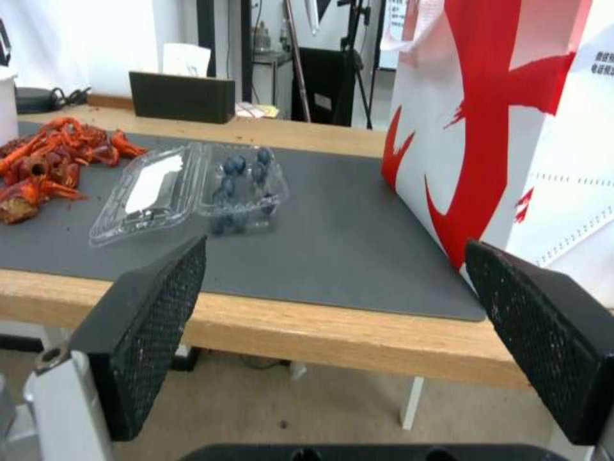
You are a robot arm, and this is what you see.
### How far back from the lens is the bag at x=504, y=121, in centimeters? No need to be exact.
24 cm.

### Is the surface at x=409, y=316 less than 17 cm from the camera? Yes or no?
No.

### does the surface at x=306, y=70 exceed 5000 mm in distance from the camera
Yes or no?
No.

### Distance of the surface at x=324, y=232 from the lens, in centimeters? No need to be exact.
36 cm.

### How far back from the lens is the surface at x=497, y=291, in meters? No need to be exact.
0.10 m.

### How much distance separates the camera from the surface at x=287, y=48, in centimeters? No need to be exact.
248 cm.

